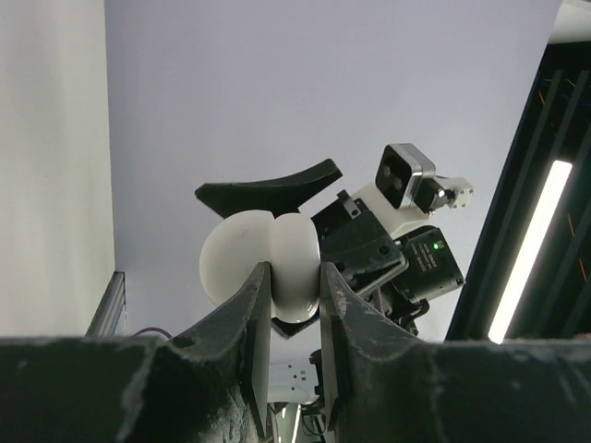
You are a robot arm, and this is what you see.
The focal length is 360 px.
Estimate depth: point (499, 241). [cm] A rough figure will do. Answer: 210 cm
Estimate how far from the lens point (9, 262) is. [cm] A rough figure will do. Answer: 29 cm
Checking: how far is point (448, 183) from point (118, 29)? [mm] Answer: 613 mm
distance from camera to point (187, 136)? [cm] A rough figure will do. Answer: 70 cm
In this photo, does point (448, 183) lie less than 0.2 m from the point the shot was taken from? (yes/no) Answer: no
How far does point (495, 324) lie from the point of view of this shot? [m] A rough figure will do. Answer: 2.11 m
